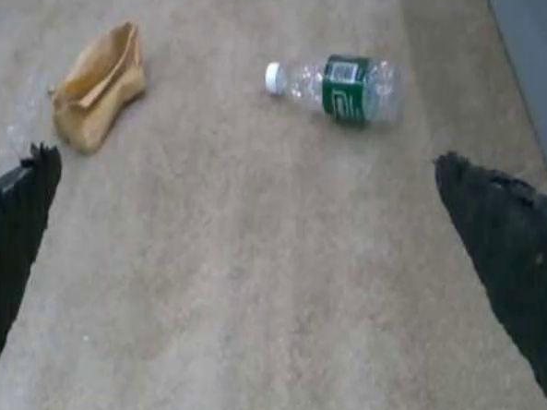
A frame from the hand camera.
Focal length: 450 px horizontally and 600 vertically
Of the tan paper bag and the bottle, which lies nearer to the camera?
I'd say the bottle.
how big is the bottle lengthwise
Estimated 18 centimetres.
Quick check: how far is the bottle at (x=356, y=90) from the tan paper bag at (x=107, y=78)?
Roughly 36 centimetres.
